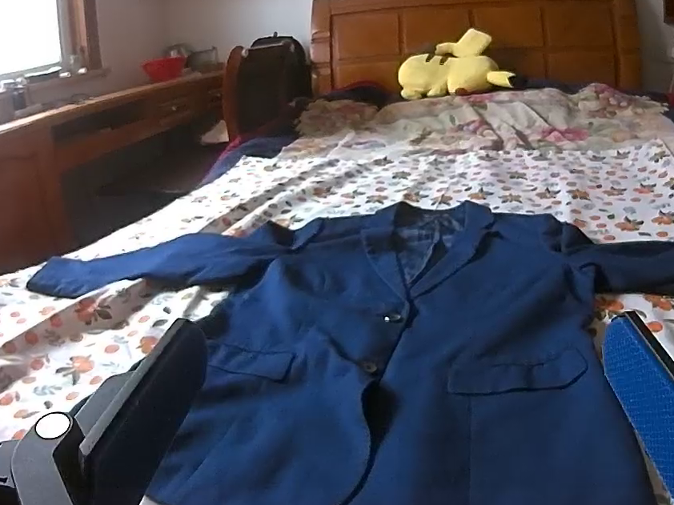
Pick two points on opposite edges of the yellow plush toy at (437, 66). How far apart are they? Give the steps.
Actual size ≈ 37.4 cm
Edge pixels: (398, 73), (490, 57)
Apparent size = √((490 - 398)² + (73 - 57)²) = 93 px
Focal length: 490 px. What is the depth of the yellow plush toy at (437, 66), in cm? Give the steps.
Depth = focal length · actual size / apparent size = 490 · 37.4 / 93 = 197.1 cm
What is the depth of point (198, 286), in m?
0.67
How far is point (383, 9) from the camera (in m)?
2.11
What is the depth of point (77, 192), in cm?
135.0
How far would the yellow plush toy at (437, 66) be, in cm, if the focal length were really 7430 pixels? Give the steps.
Depth = focal length · actual size / apparent size = 7430 · 37.4 / 93 = 2988.0 cm
